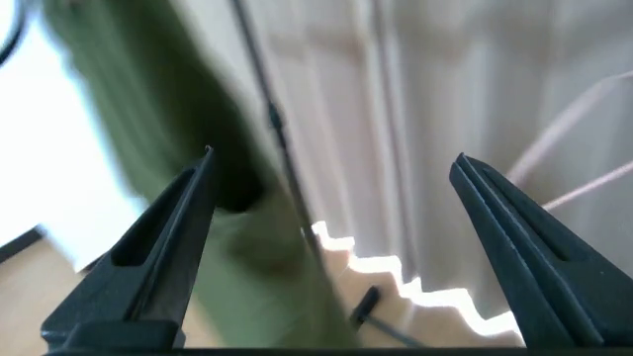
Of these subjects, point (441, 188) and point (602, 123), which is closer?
point (602, 123)

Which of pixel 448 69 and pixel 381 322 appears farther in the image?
pixel 381 322

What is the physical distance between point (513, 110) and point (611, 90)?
0.386 feet

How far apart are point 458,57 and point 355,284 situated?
781mm

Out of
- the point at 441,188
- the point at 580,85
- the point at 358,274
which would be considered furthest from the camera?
the point at 358,274

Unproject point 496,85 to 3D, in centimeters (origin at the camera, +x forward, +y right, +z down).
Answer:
(50.3, 28.7, -14.6)

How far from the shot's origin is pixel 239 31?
2.381 ft

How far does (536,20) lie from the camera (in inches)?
16.54

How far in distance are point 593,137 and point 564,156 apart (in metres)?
0.049

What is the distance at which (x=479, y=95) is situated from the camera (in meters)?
0.528

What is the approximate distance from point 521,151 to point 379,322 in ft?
2.103

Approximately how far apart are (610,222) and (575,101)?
240 millimetres

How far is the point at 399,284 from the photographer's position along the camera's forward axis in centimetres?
101.1

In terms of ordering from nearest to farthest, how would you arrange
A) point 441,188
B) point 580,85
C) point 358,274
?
point 580,85, point 441,188, point 358,274

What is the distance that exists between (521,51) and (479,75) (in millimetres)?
66

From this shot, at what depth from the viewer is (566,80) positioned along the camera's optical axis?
17.47 inches

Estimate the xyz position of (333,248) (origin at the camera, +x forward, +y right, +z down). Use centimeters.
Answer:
(119.3, 7.0, 26.5)

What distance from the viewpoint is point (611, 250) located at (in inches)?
22.39

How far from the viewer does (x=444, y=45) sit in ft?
1.657

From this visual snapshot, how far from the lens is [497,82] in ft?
1.636

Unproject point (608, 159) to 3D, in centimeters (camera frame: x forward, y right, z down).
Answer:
(47.5, 44.3, -2.7)

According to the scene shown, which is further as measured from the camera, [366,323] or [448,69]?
[366,323]

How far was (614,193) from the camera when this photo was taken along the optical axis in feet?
1.643
